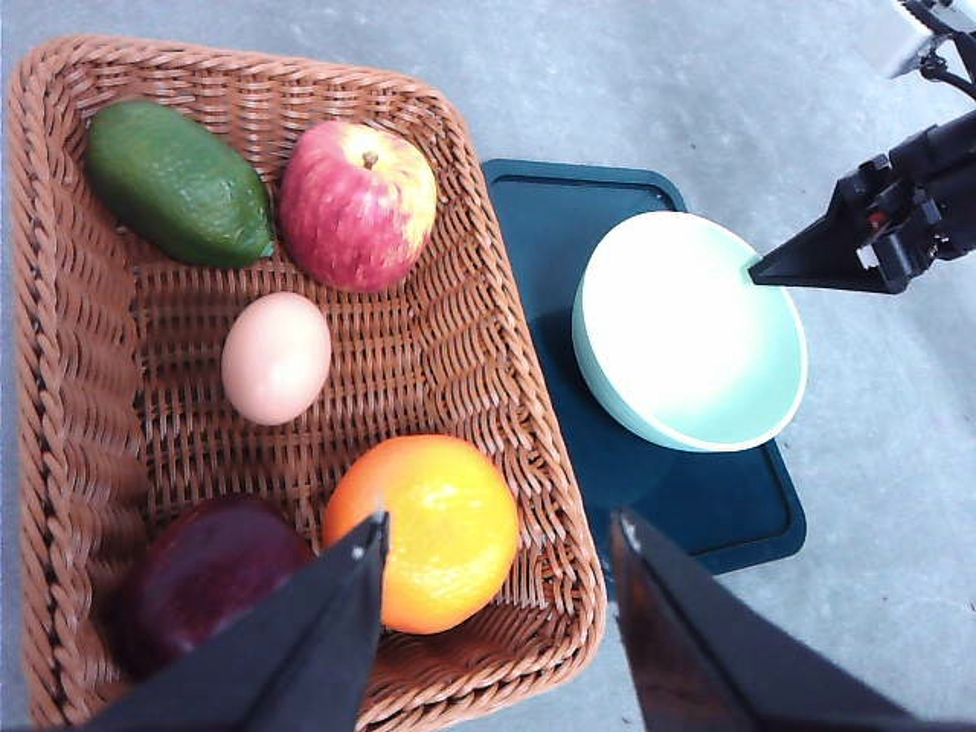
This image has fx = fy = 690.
In reality, the green avocado is 2 inches wide.
The real width of the red-yellow apple at (357,186) is roughly 3 inches.
A straight line from the tray at (729,507) to the red-yellow apple at (357,186) would be 11 inches long.
